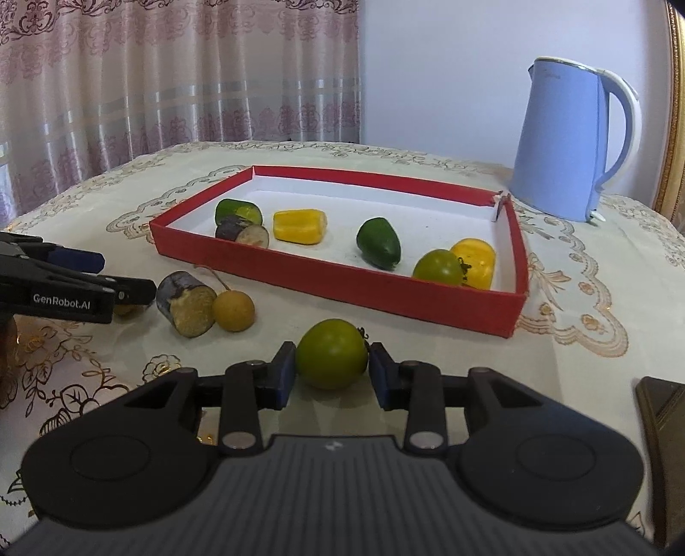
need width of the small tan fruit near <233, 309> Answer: I'd estimate 2.6 cm.
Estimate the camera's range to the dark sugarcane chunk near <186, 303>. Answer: I'd say 17.5 cm.
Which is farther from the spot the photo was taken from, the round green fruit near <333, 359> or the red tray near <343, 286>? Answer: The red tray is further.
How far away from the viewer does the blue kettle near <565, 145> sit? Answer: Close to 32.2 cm.
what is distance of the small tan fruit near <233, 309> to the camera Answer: Maybe 18.4 cm.
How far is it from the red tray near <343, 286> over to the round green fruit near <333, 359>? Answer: Somewhere around 8.5 cm.
